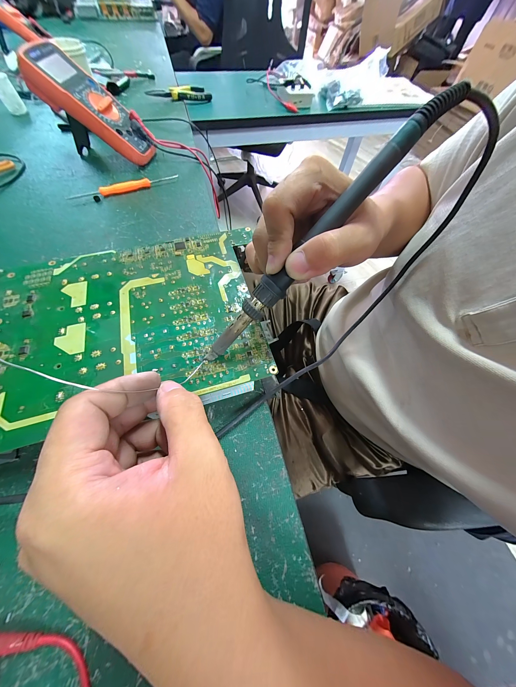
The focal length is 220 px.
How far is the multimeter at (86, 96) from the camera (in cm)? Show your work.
Opposite edges: (20, 46), (149, 163)
Real size across the line of sight ≈ 28.4 cm
Size in the image = √((149 - 20)² + (163 - 46)²) = 174 px
Distance = focal length · real size / size in the image = 220 · 28.4 / 174 = 35.9 cm
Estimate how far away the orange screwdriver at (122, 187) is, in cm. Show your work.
Opposite edges: (82, 198), (177, 174)
Real size across the line of sight ≈ 16.2 cm
Size in the image = √((177 - 82)² + (198 - 174)²) = 98 px
Distance = focal length · real size / size in the image = 220 · 16.2 / 98 = 36.4 cm
